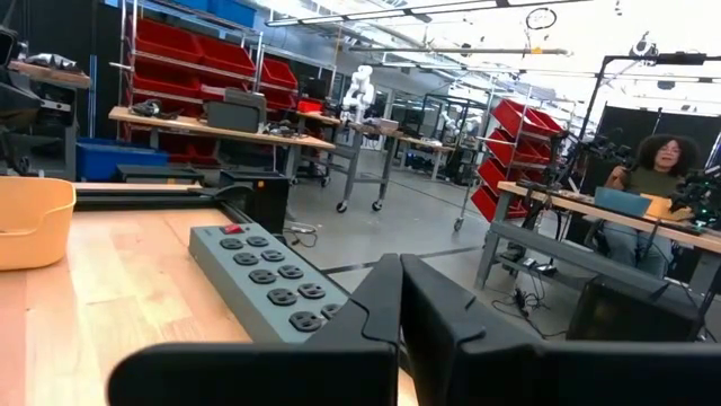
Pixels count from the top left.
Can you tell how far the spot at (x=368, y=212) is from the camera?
166.0 in.

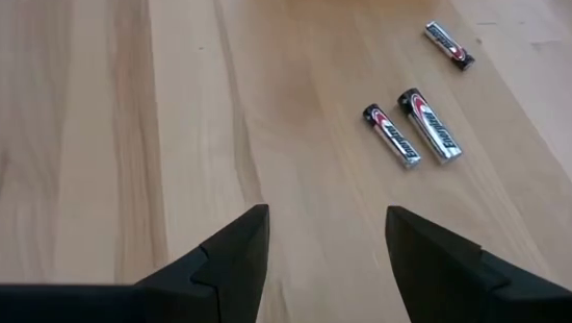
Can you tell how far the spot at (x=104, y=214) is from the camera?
6.1 in.

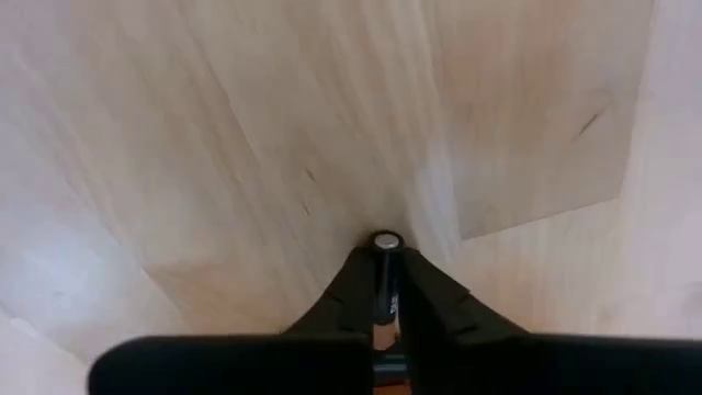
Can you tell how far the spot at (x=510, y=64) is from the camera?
2.9 in.

